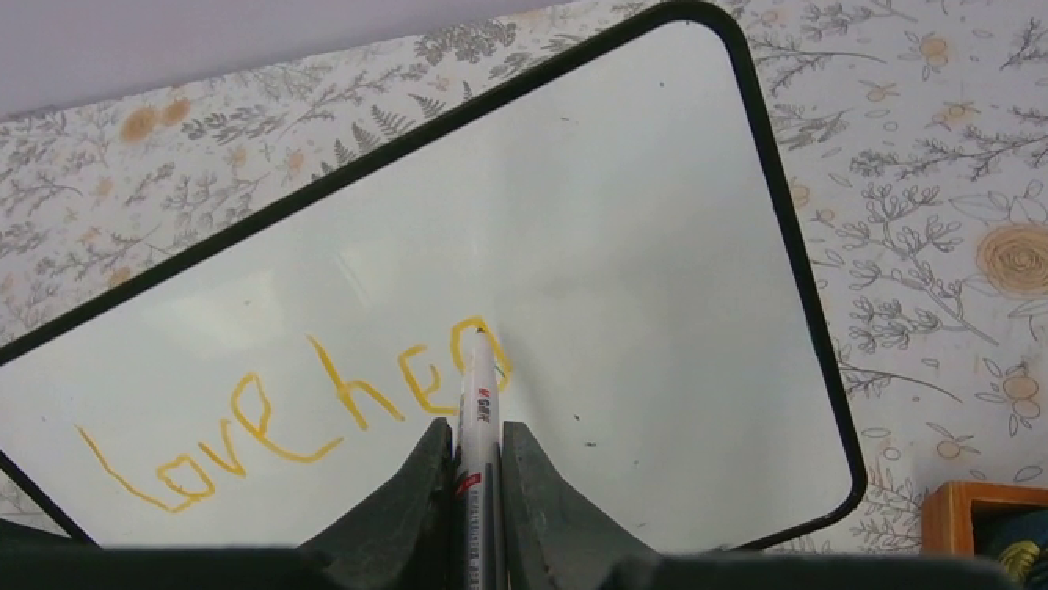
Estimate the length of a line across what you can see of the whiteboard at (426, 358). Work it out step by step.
Real size ≈ 30.0 cm
Opposite edges: (16, 480), (801, 247)
Size in the image = sqrt((801 - 16)^2 + (480 - 247)^2) = 819 px
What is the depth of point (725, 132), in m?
0.205
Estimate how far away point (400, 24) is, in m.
0.523
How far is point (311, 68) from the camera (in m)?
0.550
